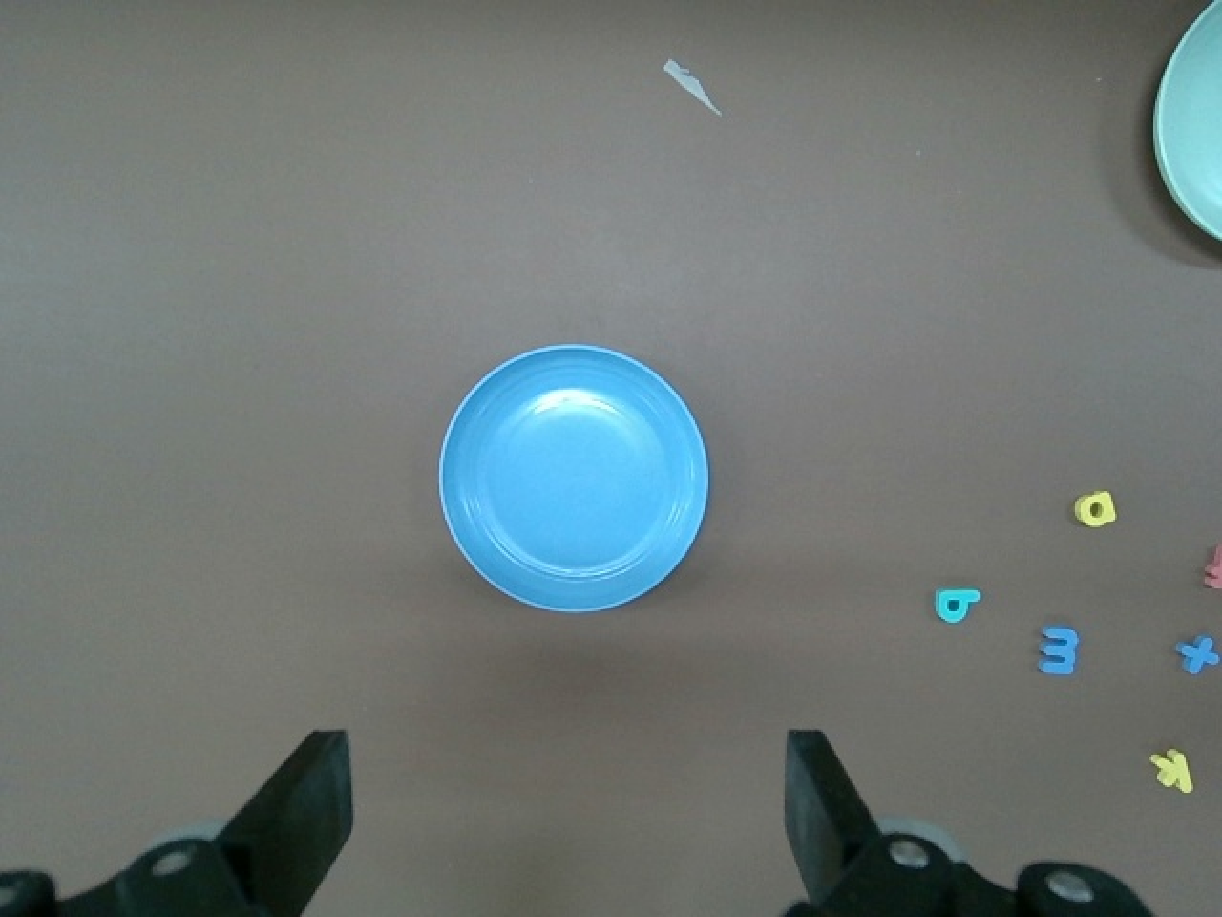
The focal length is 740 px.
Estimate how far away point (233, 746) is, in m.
0.595
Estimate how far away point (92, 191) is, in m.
0.552
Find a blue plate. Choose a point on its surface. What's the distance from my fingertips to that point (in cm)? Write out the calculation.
Where the fingertips would meet: at (570, 746), depth: about 16.4 cm
Blue plate: at (575, 463), depth: about 56.0 cm
Forward = object depth - fingertip depth = 56.0 - 16.4 = 39.6 cm
Right of the fingertips: about -2.1 cm
Down from the fingertips: about -6.5 cm
Distance = sqrt(forward^2 + right^2 + down^2) = sqrt(39.6^2 + (-2.1)^2 + (-6.5)^2) = 40.2 cm
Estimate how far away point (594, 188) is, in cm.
54.4
